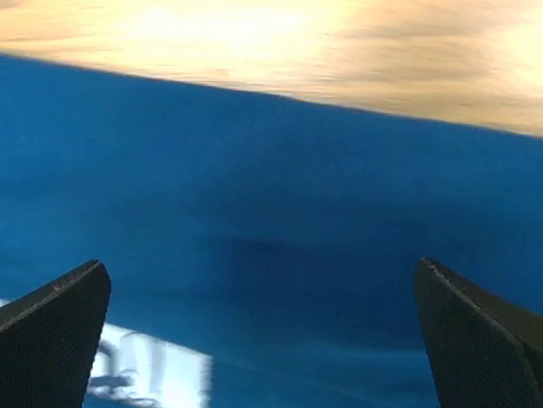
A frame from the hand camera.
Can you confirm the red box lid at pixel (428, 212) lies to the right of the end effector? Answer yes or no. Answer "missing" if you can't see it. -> missing
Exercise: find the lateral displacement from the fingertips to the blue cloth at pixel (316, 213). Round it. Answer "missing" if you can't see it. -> 2cm to the right.
